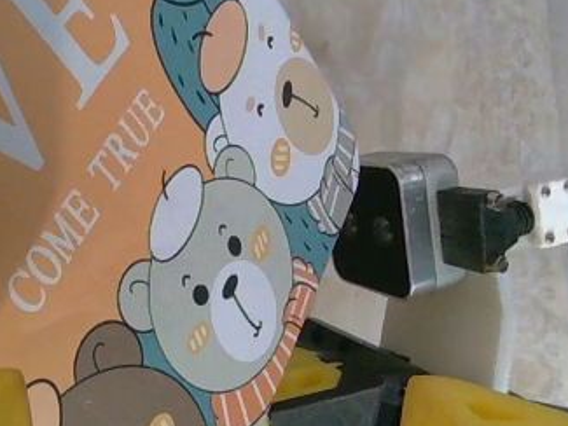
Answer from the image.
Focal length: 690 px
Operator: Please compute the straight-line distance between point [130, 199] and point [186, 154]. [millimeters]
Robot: 17 mm
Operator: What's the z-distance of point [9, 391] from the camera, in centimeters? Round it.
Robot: 9 cm
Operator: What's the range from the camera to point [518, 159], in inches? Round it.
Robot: 21 in
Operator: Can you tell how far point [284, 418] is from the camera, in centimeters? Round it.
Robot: 17 cm
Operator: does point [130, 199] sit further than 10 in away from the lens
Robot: no
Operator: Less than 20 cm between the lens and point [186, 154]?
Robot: yes
